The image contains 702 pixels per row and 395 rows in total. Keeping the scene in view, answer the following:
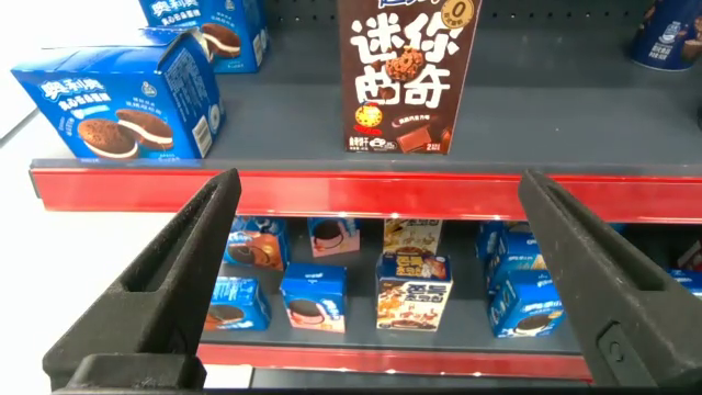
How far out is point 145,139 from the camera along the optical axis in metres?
0.282

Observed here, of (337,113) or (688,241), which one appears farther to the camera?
(688,241)

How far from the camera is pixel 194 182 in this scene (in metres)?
0.296

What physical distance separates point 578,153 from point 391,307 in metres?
0.351

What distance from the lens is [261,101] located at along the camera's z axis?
14.45 inches

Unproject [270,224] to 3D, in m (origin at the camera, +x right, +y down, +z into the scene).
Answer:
(-0.138, 0.040, 0.613)

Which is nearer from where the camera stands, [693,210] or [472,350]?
[693,210]

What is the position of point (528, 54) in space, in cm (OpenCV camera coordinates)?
(21.2, -17.5, 42.3)

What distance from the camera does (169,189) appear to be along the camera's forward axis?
300 mm

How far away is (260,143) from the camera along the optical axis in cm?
32.1

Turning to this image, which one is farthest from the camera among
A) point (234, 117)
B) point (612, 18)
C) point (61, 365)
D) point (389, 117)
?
point (612, 18)

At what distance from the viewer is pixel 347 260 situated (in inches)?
26.99

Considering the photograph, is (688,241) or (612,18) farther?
(688,241)

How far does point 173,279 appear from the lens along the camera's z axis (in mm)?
81

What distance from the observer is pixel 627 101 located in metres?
0.355

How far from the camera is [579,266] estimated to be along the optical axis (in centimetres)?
9.2

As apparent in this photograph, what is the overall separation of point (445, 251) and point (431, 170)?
0.439 metres

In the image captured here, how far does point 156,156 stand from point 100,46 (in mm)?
87

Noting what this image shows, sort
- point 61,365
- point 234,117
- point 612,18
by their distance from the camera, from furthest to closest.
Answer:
point 612,18 > point 234,117 > point 61,365

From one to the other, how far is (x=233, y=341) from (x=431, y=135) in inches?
19.10

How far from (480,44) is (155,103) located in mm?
376

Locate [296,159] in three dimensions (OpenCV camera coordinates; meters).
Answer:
(-0.046, -0.035, 0.302)

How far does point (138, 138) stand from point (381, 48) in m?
0.201
